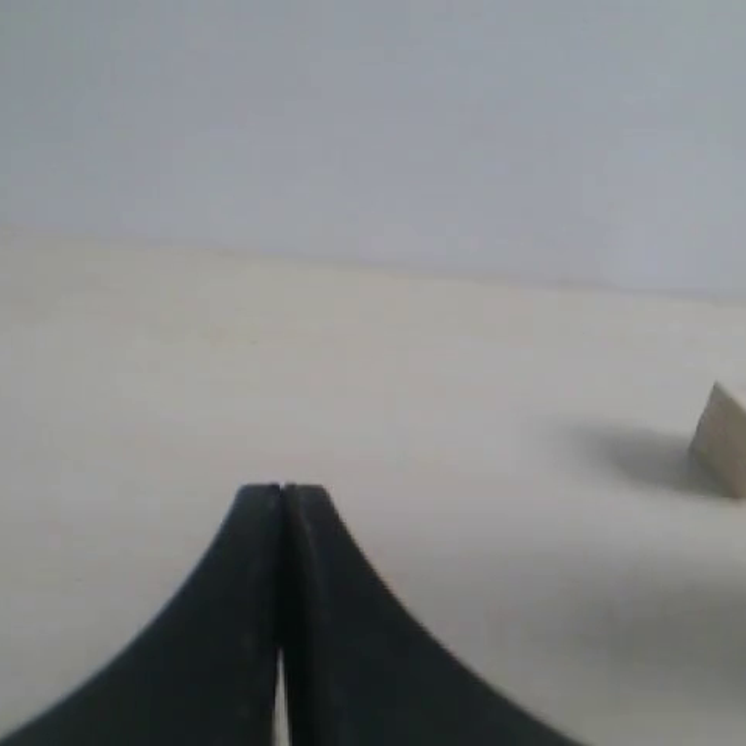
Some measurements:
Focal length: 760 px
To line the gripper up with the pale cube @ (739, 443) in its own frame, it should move 26.9 cm to the right and 14.7 cm down.
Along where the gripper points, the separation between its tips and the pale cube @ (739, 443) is 30.6 cm.
